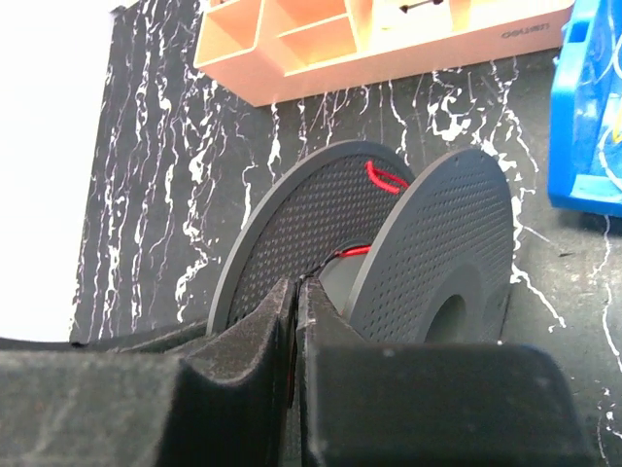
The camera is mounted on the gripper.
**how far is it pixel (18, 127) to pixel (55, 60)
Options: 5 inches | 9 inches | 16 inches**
5 inches

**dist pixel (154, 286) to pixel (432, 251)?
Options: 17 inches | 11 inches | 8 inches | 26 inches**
17 inches

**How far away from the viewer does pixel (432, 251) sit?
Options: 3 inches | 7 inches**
7 inches

